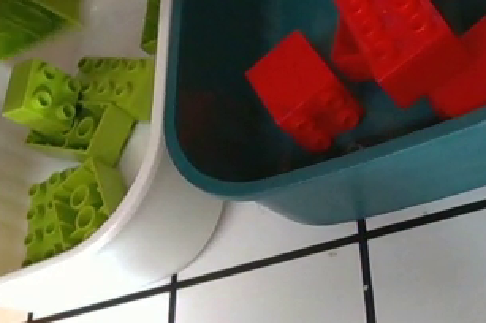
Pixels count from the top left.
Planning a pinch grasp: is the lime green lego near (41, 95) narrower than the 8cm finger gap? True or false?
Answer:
True
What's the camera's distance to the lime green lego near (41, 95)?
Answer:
33.7cm
